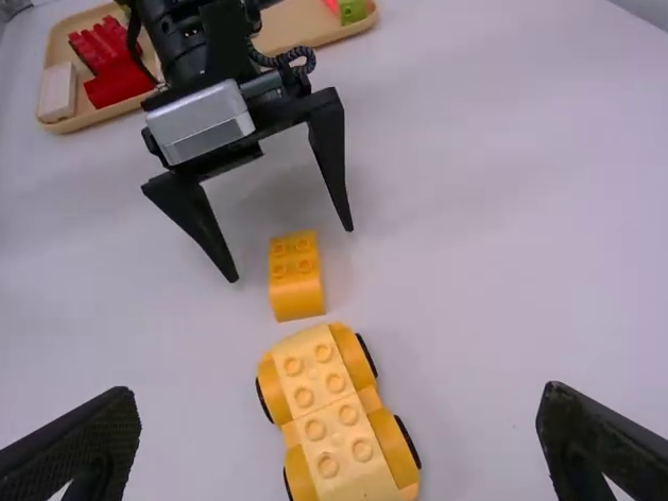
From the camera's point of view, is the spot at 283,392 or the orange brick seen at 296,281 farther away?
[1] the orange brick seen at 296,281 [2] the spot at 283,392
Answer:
1
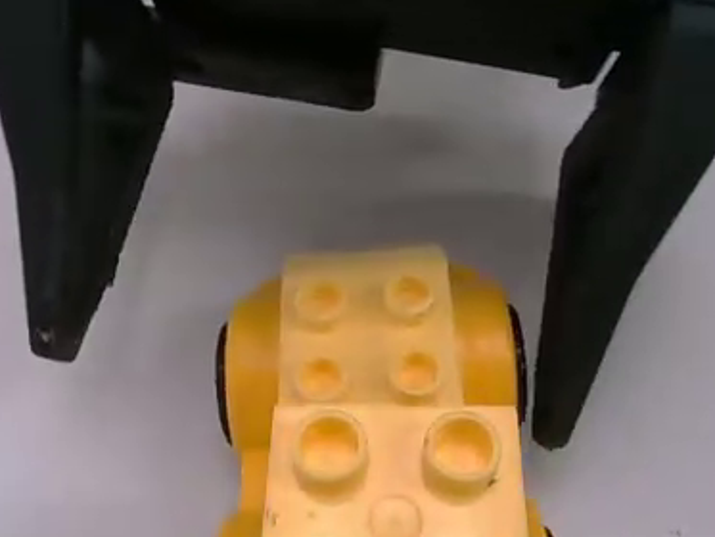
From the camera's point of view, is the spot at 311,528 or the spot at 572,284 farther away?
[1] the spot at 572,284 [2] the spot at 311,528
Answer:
1
